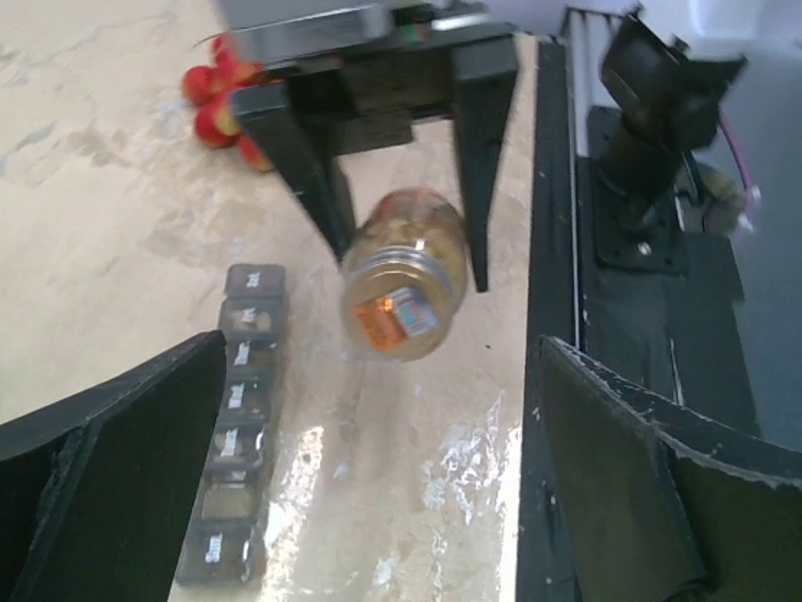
Q: Fingertips: closer than 3 centimetres to the gold-lidded jar? Write 1 for yes and 0 for no.
A: 0
